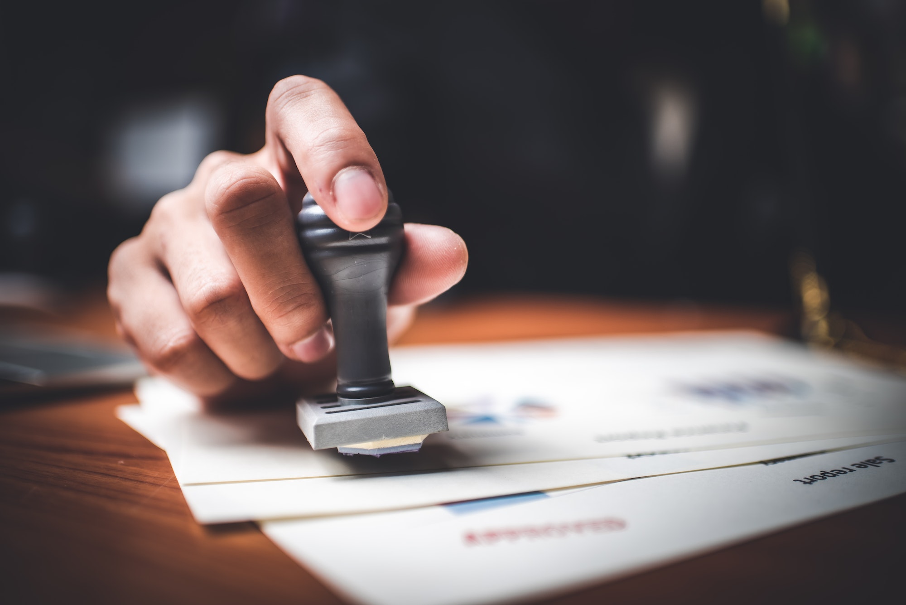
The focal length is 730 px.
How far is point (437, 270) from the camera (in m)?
0.234
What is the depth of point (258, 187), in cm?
21.5
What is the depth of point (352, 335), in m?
0.225
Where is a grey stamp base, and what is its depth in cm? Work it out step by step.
Location: (368, 419)
Edge pixels: (300, 423), (445, 414)
Size in pixels = sqrt((445 - 300)**2 + (423 - 414)**2) = 145 px
True size ~ 4.2 cm
Depth = focal length * true size / size in pixels = 730 * 4.2 / 145 = 21.1 cm
